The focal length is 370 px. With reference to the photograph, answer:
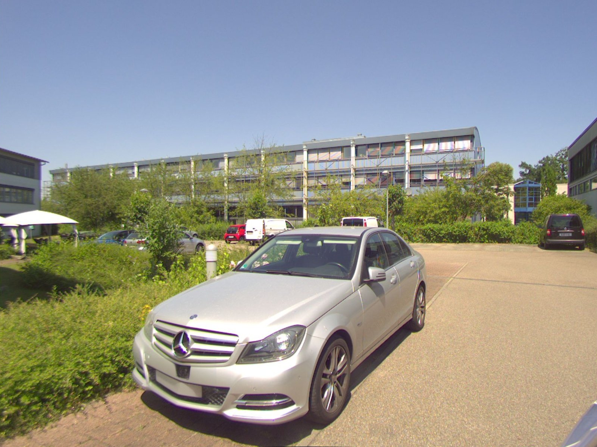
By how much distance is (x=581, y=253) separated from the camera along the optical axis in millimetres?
15840

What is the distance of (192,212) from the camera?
129 ft

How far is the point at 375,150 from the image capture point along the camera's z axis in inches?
1665

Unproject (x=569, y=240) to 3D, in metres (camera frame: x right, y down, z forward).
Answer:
(13.65, 0.83, 18.24)

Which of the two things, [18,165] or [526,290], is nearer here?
[526,290]

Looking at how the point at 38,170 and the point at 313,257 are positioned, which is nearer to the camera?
the point at 313,257

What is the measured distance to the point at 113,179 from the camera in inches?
1844

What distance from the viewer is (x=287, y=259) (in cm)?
510

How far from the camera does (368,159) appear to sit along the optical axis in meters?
39.9

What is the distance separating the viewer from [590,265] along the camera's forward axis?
40.9ft

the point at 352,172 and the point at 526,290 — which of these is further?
the point at 352,172

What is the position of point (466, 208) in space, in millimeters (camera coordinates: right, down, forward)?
(11769, -1024, 25606)

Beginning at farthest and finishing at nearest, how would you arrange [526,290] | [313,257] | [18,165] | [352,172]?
[18,165] > [352,172] > [526,290] > [313,257]

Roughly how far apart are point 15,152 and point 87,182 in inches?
364

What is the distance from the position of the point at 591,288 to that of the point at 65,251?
18.7m

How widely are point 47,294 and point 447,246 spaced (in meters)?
19.8

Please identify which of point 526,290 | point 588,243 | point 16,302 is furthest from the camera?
point 588,243

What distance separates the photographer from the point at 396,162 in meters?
37.5

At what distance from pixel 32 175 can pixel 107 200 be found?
13.8 metres

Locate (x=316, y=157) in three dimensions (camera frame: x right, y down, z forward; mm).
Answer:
(2142, -7407, 43098)

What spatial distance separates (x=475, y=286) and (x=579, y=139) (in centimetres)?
3924

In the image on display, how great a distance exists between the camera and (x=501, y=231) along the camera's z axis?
23.5 metres

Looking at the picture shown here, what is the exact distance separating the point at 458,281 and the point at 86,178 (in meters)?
46.1
